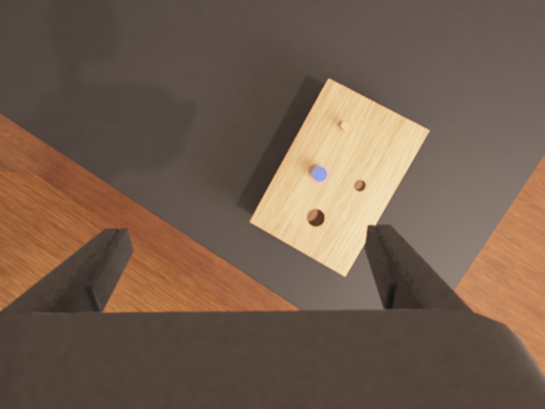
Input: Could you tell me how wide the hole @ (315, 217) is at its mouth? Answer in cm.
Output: 2.0 centimetres
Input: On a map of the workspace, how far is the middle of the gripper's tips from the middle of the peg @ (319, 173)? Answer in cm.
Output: 4.7 centimetres
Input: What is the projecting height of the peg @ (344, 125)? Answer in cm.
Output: 1.0 centimetres
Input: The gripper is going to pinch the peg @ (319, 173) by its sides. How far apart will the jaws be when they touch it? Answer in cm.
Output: 1.6 centimetres
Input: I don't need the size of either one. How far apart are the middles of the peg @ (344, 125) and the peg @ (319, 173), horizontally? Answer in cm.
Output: 5.7 centimetres
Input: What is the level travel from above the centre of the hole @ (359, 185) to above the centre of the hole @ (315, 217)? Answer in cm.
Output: 5.9 centimetres
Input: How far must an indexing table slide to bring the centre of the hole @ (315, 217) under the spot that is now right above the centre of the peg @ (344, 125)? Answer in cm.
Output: 10.2 centimetres
